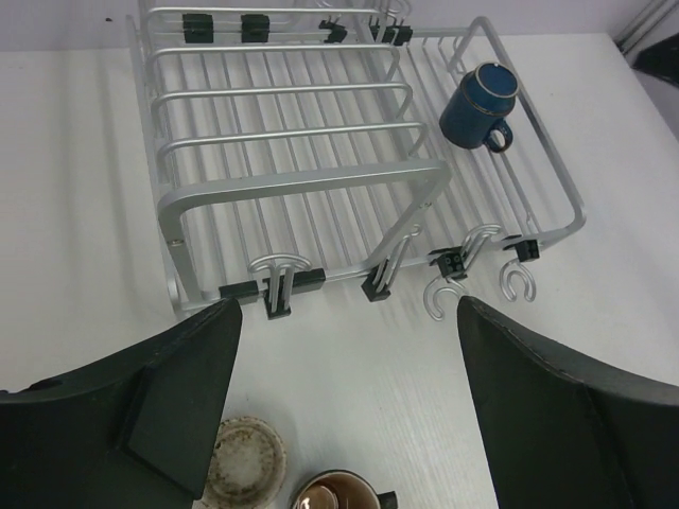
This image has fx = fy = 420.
Planning a pinch grasp: is the dark blue cup narrower than the 5.1 cm finger gap?
=> nope
Say how far the dark blue cup at x=484, y=98 is from the rack at x=389, y=195.
=> 14.7 cm
Compare the depth of the rack and the dark blue cup; which is closer to the camera?
=> the dark blue cup
